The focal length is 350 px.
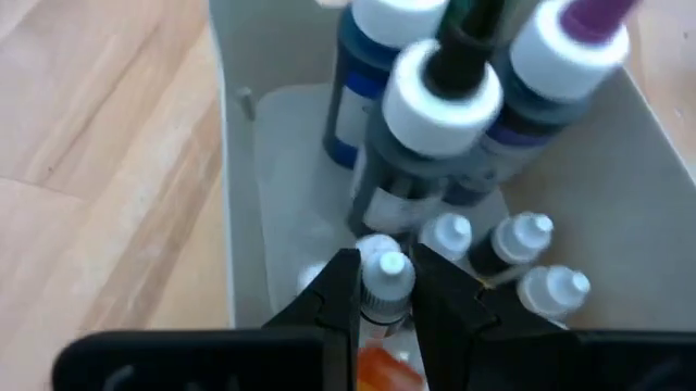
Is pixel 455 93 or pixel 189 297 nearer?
pixel 455 93

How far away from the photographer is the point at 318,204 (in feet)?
0.51

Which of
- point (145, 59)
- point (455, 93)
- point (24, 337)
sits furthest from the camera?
point (145, 59)

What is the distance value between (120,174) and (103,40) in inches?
3.07

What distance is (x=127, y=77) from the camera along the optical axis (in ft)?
0.57

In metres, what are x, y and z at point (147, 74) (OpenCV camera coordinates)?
(-0.102, -0.062, 0.178)

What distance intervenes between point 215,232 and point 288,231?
0.110ft

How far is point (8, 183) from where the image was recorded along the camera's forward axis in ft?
0.49

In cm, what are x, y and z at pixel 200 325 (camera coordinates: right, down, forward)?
(-6.0, 5.1, 14.0)

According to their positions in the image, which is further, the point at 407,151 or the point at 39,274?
the point at 39,274

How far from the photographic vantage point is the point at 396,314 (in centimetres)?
9.4

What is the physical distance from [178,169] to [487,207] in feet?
0.48

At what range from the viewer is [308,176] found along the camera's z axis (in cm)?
16.3

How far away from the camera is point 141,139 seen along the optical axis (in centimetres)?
16.5

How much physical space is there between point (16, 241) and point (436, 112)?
171mm

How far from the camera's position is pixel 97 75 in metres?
0.17

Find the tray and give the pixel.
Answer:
(245, 196)

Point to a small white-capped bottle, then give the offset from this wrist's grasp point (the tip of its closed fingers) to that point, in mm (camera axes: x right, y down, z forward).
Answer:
(385, 278), offset (-2, 2, -19)

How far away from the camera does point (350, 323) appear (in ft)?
0.20
